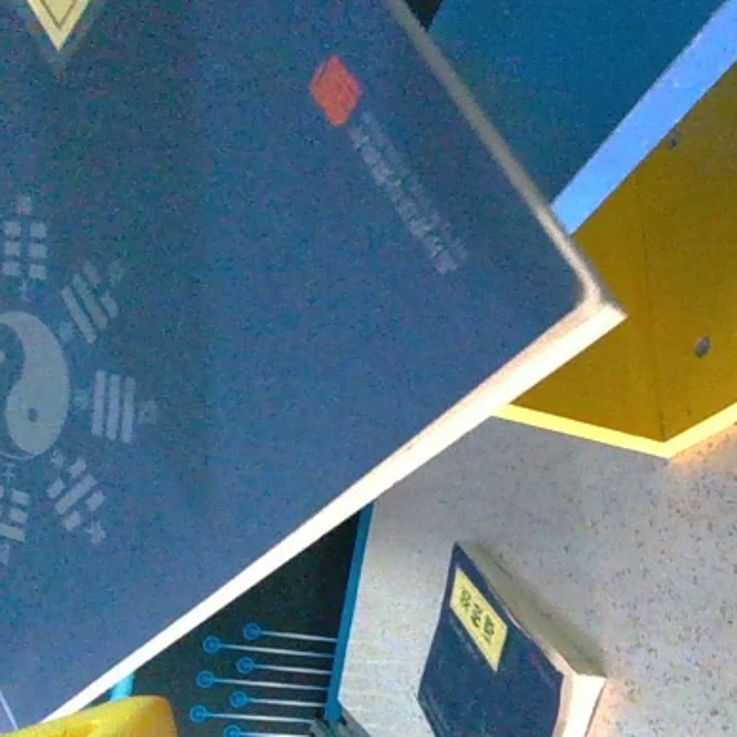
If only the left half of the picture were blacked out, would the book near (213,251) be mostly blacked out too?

Yes.

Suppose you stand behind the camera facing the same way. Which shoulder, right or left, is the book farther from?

Right.

